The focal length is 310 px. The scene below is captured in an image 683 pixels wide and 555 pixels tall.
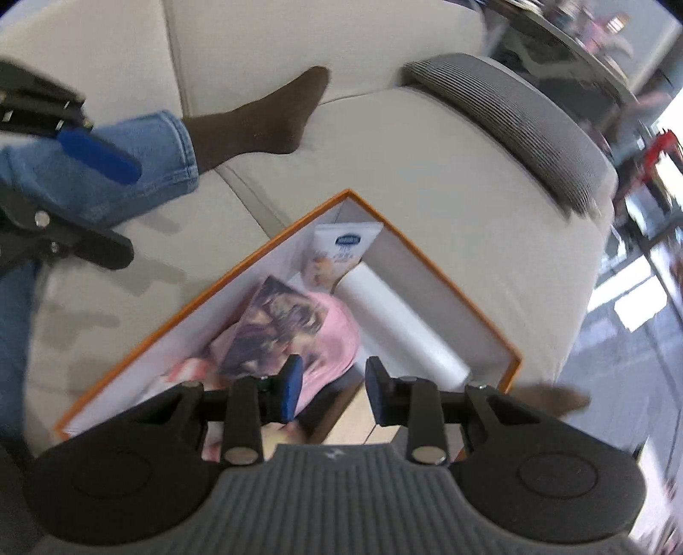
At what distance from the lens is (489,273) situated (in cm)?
40.8

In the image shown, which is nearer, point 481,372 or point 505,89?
point 481,372

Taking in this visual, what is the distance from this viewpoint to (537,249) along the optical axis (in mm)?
460

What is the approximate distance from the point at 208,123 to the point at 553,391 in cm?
57.6

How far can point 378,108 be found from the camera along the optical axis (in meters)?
0.532

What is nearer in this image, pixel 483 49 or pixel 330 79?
pixel 330 79

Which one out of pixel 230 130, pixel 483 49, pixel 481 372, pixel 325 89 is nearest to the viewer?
pixel 481 372

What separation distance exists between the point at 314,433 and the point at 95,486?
211mm

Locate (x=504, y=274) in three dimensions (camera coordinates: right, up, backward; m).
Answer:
(0.247, 0.023, -0.416)

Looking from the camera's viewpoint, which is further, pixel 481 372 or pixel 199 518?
pixel 481 372

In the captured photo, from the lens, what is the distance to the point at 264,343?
0.715 feet

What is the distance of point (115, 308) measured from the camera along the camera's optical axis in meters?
0.280

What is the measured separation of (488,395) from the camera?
8.3cm

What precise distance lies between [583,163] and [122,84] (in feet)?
2.737

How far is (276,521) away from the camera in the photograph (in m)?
0.038

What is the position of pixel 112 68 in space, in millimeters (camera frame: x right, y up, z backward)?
(-290, 291, -263)

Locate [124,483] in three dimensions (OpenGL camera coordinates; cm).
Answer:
(-3.8, -3.5, -4.1)

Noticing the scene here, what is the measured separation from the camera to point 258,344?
216mm

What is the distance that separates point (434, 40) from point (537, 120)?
1.113ft

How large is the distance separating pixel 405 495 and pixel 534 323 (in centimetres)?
45.0

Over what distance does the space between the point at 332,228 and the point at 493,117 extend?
549 mm

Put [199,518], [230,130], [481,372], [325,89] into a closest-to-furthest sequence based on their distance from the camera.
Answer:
[199,518] < [481,372] < [230,130] < [325,89]

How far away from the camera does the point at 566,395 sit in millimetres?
321
